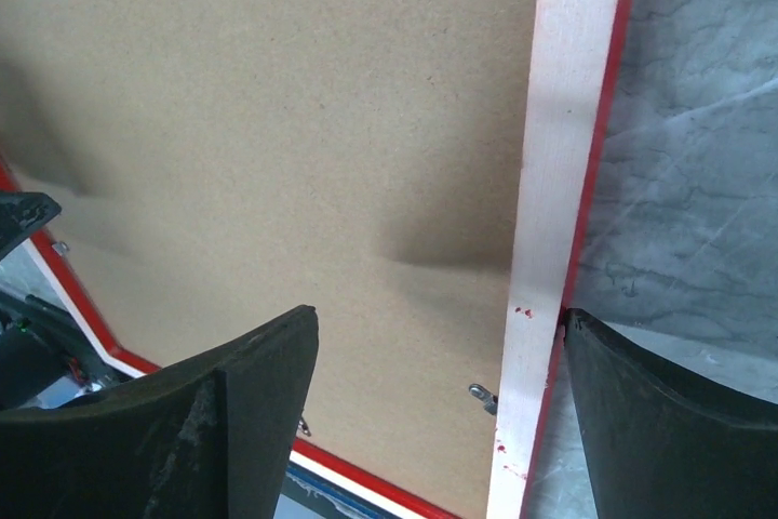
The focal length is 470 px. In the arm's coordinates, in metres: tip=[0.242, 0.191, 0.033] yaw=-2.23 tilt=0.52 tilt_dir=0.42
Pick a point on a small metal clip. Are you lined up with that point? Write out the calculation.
Small metal clip: pixel (478, 391)
Going straight down, the gripper lands at: (468, 279)
Error right in the picture: about 0.006 m
Error up in the picture: about -0.057 m
Picture right, in the arm's axes = (cos(yaw), sin(yaw)) = (cos(-2.23), sin(-2.23)) = (-0.612, -0.790)
Picture up, in the arm's axes = (-sin(yaw), cos(yaw)) = (0.790, -0.612)
Move = error right * picture right + error up * picture up = 0.006 * (-0.612, -0.790) + (-0.057) * (0.790, -0.612) = (-0.049, 0.030) m
Goal = tip + move = (0.242, 0.191) + (-0.049, 0.030) = (0.193, 0.221) m
Length of the move = sqrt((-0.049)^2 + 0.030^2) = 0.057 m
Lined up (within 0.02 m)? 0.057 >= 0.02, so no
